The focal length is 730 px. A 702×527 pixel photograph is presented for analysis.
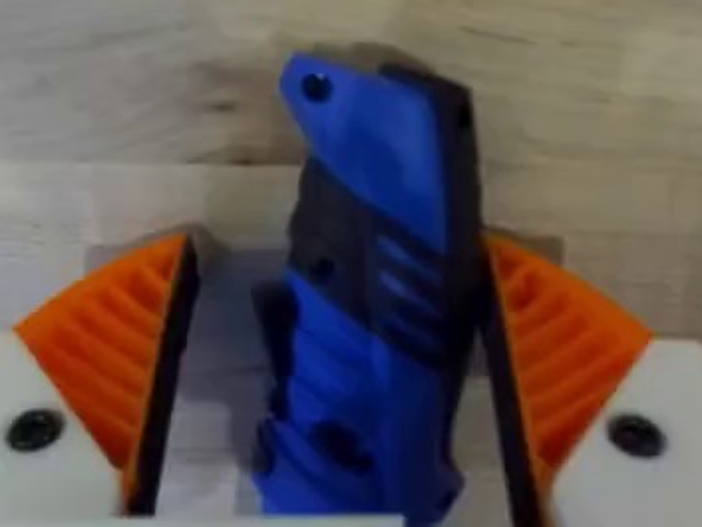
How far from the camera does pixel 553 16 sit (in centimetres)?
18.4

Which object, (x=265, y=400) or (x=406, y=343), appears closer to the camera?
(x=406, y=343)

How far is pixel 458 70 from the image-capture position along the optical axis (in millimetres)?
187

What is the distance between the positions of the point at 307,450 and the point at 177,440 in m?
0.050

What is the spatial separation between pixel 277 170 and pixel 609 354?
95mm

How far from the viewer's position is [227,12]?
0.182 m

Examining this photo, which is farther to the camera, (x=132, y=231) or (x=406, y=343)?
(x=132, y=231)

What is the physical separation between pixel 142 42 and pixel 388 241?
0.270ft

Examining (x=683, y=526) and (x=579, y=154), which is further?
(x=579, y=154)

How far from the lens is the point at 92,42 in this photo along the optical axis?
0.183 meters

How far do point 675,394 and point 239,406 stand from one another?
123 millimetres

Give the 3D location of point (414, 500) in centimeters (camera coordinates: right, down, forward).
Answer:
(1.7, 6.4, 20.0)

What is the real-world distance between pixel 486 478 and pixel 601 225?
3.28 inches

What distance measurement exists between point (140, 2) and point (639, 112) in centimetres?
13.1

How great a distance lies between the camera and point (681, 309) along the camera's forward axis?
0.683 feet

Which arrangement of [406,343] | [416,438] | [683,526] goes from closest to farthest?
[683,526] → [406,343] → [416,438]

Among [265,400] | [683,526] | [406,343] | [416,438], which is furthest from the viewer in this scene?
[265,400]

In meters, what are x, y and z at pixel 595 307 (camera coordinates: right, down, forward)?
(0.055, 0.010, 0.166)

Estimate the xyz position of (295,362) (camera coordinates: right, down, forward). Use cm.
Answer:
(-1.4, 2.4, 17.6)

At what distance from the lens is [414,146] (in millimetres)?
175

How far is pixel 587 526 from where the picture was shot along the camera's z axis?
11.0 cm

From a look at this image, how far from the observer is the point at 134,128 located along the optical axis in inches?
7.46

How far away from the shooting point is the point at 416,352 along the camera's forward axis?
173 mm
